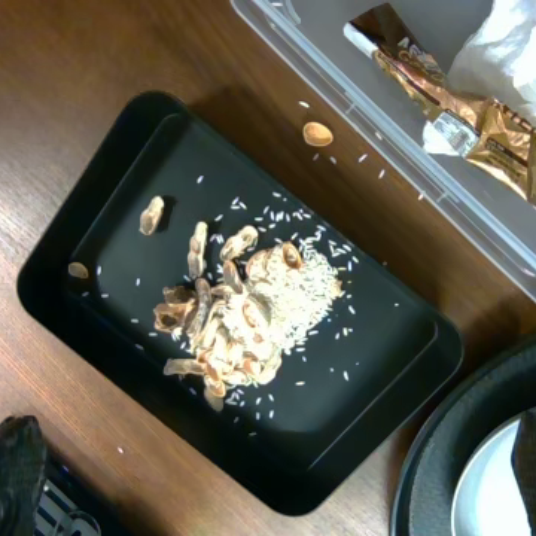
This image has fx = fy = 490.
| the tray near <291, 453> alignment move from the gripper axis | right: 0.6 centimeters, down: 22.6 centimeters |
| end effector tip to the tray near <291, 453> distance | 30.7 centimeters |
